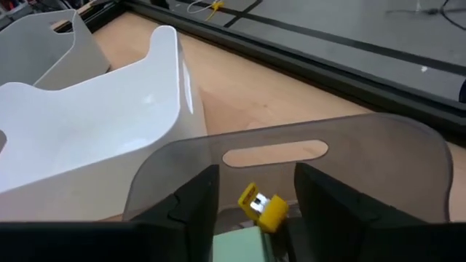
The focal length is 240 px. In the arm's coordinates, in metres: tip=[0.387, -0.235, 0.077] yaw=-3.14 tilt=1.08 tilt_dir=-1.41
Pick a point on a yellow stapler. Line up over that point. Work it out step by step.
Yellow stapler: pixel (263, 206)
Spot straight below the gripper: (269, 202)
Offset right in the picture ~ -0.003 m
Offset up in the picture ~ -0.002 m
Picture right, in the arm's axes = (cos(yaw), sin(yaw)) = (cos(-3.14), sin(-3.14)) = (-1.000, -0.002)
Picture up, in the arm's axes = (-sin(yaw), cos(yaw)) = (0.002, -1.000)
Move = offset right * picture right + offset up * picture up = -0.003 * (-1.000, -0.002) + (-0.002) * (0.002, -1.000) = (0.003, 0.002) m
Target = tip + move = (0.387, -0.235) + (0.003, 0.002) = (0.390, -0.233) m
Length of the move = sqrt(0.003**2 + 0.002**2) = 0.004 m
Already lined up (within 0.02 m)? 0.004 < 0.02, so yes
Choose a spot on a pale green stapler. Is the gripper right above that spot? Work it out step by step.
Pale green stapler: pixel (237, 244)
Spot straight below the gripper: (269, 202)
Offset right in the picture ~ -0.019 m
Offset up in the picture ~ -0.021 m
Picture right, in the arm's axes = (cos(yaw), sin(yaw)) = (cos(-3.14), sin(-3.14)) = (-1.000, -0.002)
Picture up, in the arm's axes = (-sin(yaw), cos(yaw)) = (0.002, -1.000)
Move = offset right * picture right + offset up * picture up = -0.019 * (-1.000, -0.002) + (-0.021) * (0.002, -1.000) = (0.019, 0.021) m
Target = tip + move = (0.387, -0.235) + (0.019, 0.021) = (0.406, -0.214) m
Length of the move = sqrt(0.019**2 + 0.021**2) = 0.028 m
Lined up (within 0.02 m)? 0.028 >= 0.02, so no
